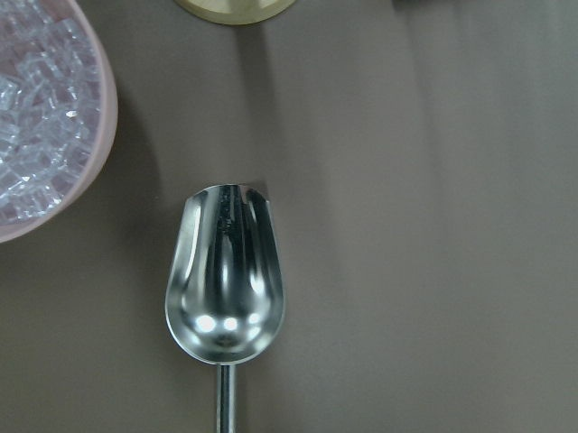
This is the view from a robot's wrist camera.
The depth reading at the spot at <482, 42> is 36.1cm.
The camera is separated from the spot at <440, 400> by 39.5cm.
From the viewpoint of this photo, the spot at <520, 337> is 39.0cm away.
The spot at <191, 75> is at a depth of 35.9cm.
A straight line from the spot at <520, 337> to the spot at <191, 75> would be 38.2cm long.
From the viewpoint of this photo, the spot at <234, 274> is 34.3cm away.
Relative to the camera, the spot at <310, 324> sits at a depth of 38.6cm.
